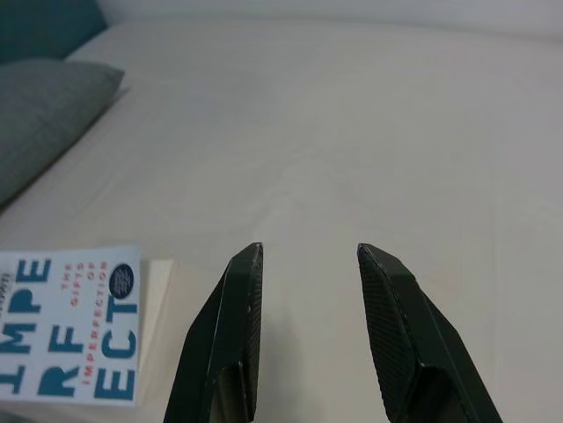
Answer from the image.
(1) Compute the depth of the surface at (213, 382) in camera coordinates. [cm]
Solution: Depth: 6.5 centimetres.
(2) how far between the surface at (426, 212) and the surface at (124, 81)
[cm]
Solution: Straight line: 66.1 centimetres.
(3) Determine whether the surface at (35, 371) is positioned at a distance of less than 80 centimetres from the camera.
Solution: Yes
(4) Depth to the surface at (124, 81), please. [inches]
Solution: The camera is 30.2 inches from the surface at (124, 81).
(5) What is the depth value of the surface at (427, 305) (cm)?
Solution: 8.0 centimetres from the camera.
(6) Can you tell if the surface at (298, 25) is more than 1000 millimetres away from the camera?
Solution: No
